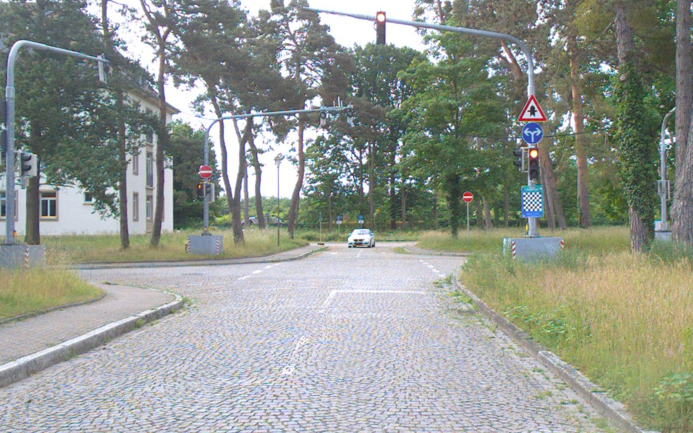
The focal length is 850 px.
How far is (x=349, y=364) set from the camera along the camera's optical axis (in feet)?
31.1

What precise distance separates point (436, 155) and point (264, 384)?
4639 cm

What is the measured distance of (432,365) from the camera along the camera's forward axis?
944 centimetres

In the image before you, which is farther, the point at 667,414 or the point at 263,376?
the point at 263,376

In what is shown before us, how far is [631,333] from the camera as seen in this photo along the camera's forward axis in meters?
8.67

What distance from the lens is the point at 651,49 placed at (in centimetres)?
2675

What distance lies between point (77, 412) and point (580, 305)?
6535 millimetres

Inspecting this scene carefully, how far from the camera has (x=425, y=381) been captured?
27.9 ft

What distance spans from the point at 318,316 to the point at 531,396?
647 centimetres

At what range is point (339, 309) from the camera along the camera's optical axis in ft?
51.2

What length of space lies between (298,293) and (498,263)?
15.4ft

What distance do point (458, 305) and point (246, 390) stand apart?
968cm

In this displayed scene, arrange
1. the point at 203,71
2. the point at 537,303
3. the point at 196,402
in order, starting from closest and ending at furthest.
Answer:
the point at 196,402, the point at 537,303, the point at 203,71

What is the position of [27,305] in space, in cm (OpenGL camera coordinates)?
(-530, -141, -1449)

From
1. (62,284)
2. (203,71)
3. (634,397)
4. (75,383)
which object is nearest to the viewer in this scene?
(634,397)

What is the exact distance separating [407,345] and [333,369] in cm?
210

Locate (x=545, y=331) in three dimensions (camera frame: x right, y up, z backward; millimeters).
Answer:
(2609, -1434, -10959)

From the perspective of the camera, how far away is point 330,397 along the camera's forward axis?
765 centimetres

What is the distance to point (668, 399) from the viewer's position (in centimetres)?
649

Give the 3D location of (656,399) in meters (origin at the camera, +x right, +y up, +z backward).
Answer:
(2.50, -1.41, -6.70)

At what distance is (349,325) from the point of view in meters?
13.1

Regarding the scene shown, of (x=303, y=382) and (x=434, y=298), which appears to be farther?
(x=434, y=298)

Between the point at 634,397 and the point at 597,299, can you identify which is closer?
the point at 634,397
